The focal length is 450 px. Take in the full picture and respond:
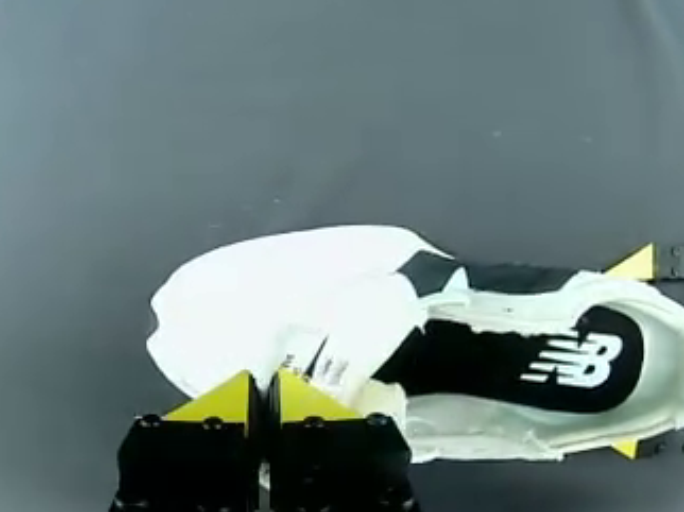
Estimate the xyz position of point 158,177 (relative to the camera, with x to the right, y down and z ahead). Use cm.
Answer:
(-11.4, -4.8, 25.9)

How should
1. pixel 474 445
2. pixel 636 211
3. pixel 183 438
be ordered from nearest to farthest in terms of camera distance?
pixel 183 438 < pixel 474 445 < pixel 636 211

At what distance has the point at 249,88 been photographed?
260mm

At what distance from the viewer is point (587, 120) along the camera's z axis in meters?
0.257

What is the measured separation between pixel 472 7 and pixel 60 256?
0.326m

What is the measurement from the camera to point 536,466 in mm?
251

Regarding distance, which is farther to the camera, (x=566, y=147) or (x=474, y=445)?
(x=566, y=147)

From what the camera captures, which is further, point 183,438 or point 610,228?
point 610,228

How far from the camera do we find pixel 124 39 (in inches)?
10.33

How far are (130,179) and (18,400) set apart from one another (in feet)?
0.623

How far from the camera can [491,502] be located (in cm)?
25.0

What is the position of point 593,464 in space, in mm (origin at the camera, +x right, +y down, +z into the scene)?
(178, 146, 251)

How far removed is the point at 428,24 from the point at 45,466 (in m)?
0.413

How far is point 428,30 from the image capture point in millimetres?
260

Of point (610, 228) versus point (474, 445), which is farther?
point (610, 228)

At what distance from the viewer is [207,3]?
262mm

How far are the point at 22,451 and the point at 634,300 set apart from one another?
1.341ft

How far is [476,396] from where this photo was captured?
0.221 metres

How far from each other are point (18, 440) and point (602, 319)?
0.397 m

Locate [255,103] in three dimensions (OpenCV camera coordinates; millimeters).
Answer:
(-51, -93, 260)

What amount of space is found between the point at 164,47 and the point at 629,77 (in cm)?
33.3

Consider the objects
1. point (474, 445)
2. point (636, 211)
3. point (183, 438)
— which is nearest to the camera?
point (183, 438)

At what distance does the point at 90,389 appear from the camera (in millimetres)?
255
